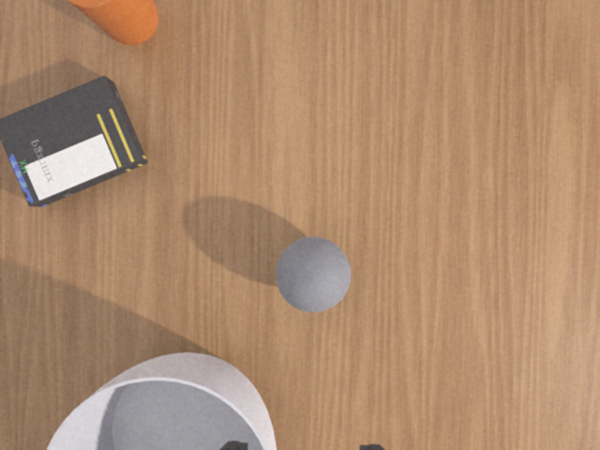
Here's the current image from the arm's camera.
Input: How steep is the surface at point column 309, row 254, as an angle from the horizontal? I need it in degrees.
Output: 38°
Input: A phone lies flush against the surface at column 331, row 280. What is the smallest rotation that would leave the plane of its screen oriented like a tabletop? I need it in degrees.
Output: 26°
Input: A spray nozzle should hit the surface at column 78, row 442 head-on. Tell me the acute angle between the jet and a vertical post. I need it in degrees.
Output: 84°
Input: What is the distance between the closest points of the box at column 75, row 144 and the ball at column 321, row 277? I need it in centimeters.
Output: 9 centimeters
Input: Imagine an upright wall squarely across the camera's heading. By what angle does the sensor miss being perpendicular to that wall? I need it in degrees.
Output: 1°
